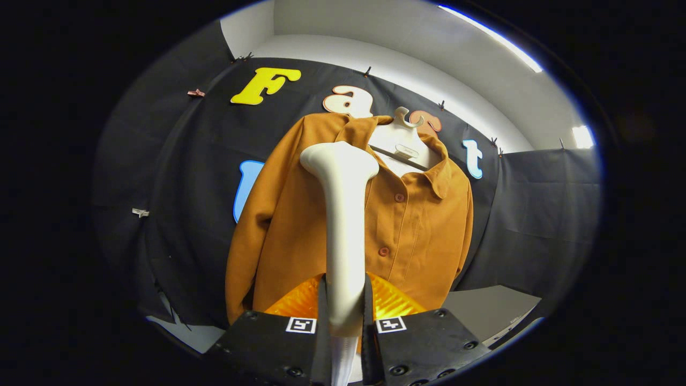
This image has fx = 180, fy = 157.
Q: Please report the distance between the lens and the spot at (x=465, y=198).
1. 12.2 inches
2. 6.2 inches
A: 1
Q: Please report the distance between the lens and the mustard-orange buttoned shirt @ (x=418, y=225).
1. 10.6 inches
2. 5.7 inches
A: 1
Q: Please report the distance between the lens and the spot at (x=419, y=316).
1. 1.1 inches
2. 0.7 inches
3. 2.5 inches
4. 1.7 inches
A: 3
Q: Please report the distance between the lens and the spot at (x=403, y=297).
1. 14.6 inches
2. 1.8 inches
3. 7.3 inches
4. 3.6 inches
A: 4
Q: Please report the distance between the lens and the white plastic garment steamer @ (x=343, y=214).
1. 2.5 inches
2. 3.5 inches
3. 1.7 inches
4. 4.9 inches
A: 4
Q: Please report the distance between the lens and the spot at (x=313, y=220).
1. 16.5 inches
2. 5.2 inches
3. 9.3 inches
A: 3
